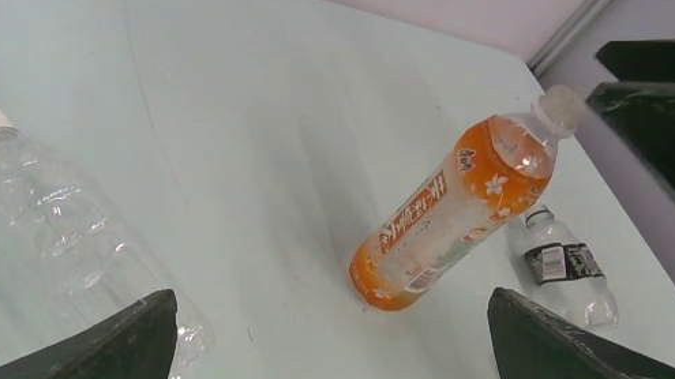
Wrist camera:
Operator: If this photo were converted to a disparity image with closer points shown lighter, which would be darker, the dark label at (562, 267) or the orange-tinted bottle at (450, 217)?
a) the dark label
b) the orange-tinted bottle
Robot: a
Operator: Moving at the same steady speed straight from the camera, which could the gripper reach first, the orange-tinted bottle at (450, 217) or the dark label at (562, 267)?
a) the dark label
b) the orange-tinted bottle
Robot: b
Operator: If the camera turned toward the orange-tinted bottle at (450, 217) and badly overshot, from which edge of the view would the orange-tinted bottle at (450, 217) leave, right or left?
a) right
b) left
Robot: b
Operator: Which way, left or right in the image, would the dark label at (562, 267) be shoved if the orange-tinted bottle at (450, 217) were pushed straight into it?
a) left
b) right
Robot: b
